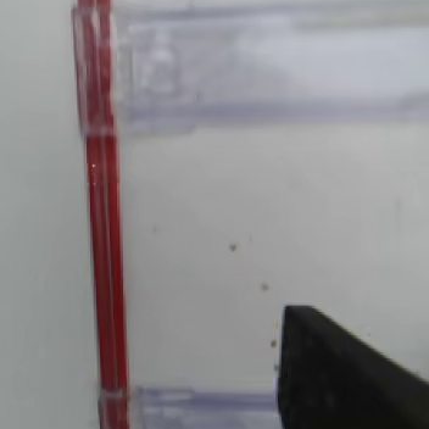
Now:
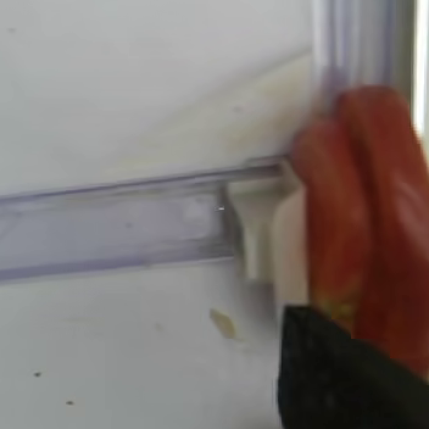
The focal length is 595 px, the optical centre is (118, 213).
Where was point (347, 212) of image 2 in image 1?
out of view
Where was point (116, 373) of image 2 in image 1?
[326, 254]
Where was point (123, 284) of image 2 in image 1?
[364, 143]
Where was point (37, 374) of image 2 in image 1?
[232, 247]
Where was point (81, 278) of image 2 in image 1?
[313, 131]
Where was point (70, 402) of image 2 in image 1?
[263, 286]
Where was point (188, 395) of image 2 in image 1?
[407, 288]
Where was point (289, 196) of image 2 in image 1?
out of view
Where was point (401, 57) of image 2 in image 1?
out of view
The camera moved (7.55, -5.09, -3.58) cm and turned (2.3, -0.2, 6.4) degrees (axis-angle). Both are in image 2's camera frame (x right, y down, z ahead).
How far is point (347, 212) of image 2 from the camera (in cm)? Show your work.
Same point in image 1: out of view, so can't triangulate
Depth ≈ 15.2 cm
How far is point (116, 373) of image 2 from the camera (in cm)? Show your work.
Same point in image 1: (326, 254)
Lens distortion: small
Corrected for the turn = (326, 254) rotated by (-2.3, 0.2, -6.4) degrees = (334, 254)
Disparity in x = 334 − 116 = 218 px
Pixels from centre = 334 − 118 = 216 px
Depth = (focal length × move right − pixels from centre × move ahead) / disparity = (595 × 7.55 − 216 × (-3.58)) / 218 = (4492.25 − (-773.28)) / 218 = 5265.53 / 218 = 24.2 cm
